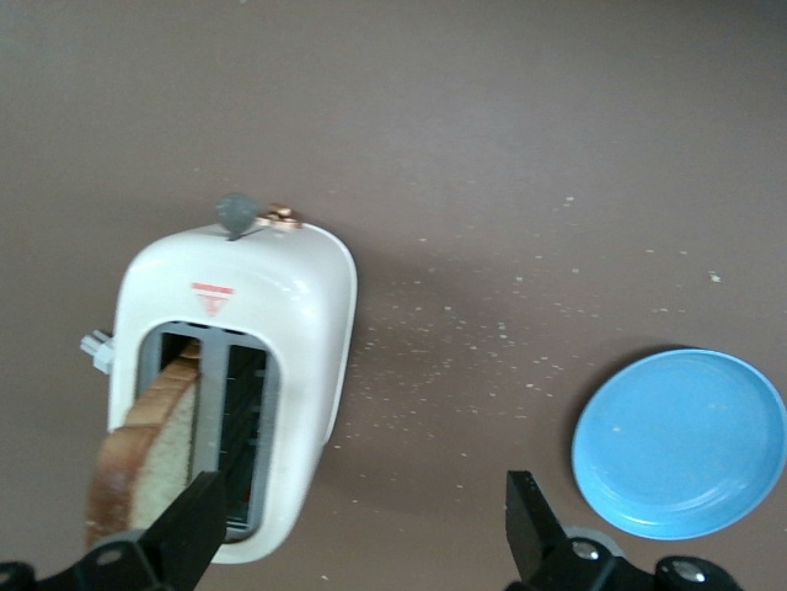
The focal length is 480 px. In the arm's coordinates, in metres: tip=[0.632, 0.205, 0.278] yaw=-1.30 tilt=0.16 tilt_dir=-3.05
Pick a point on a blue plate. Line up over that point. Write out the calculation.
Blue plate: pixel (679, 452)
Going straight down, the gripper lands at: (395, 292)
Error right in the picture ≈ 0.276 m
Error up in the picture ≈ -0.164 m
Picture right, in the arm's axes = (cos(yaw), sin(yaw)) = (cos(-1.30), sin(-1.30)) = (0.267, -0.964)
Picture up, in the arm's axes = (-sin(yaw), cos(yaw)) = (0.964, 0.267)
Move = error right × picture right + error up × picture up = 0.276 × (0.267, -0.964) + (-0.164) × (0.964, 0.267) = (-0.084, -0.310) m
Goal = tip + move = (0.632, 0.205) + (-0.084, -0.310) = (0.548, -0.105) m
Distance to move = √((-0.084)² + (-0.310)²) = 0.321 m
Lined up before the move (within 0.02 m)? 0.321 ≥ 0.02, so no
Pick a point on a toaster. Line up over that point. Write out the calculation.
Toaster: pixel (255, 286)
Going straight down, the gripper lands at: (395, 292)
Error right in the picture ≈ -0.075 m
Error up in the picture ≈ 0.044 m
Picture right, in the arm's axes = (cos(yaw), sin(yaw)) = (cos(-1.30), sin(-1.30)) = (0.267, -0.964)
Picture up, in the arm's axes = (-sin(yaw), cos(yaw)) = (0.964, 0.267)
Move = error right × picture right + error up × picture up = -0.075 × (0.267, -0.964) + 0.044 × (0.964, 0.267) = (0.022, 0.084) m
Goal = tip + move = (0.632, 0.205) + (0.022, 0.084) = (0.654, 0.289) m
Distance to move = √(0.022² + 0.084²) = 0.087 m
Lined up before the move (within 0.02 m)? 0.087 ≥ 0.02, so no
